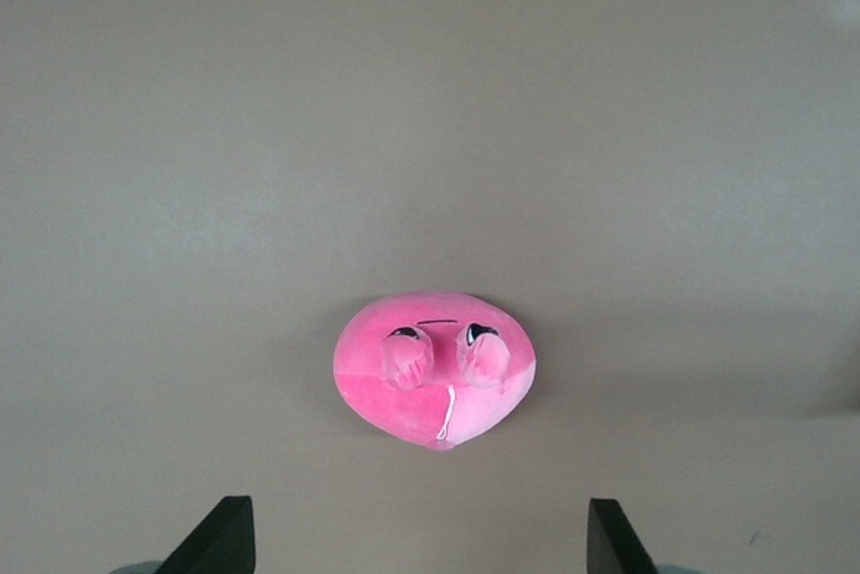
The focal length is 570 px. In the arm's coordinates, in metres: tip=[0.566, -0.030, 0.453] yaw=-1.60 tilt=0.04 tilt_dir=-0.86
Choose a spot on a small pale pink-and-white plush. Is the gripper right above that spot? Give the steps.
Small pale pink-and-white plush: pixel (433, 366)
Going straight down, the gripper lands at: (433, 374)
Error right in the image ≈ 0.000 m
Error up in the image ≈ 0.006 m
Image right, in the arm's axes = (cos(yaw), sin(yaw)) = (cos(-1.60), sin(-1.60)) = (-0.029, -1.000)
Image up, in the arm's axes = (-sin(yaw), cos(yaw)) = (1.000, -0.029)
Move = error right × image right + error up × image up = 0.000 × (-0.029, -1.000) + 0.006 × (1.000, -0.029) = (0.006, 0.000) m
New position = tip + move = (0.566, -0.030) + (0.006, 0.000) = (0.572, -0.030) m
Length of the move = √(0.006² + 0.000²) = 0.006 m
Lined up (within 0.02 m)? 0.006 < 0.02, so yes
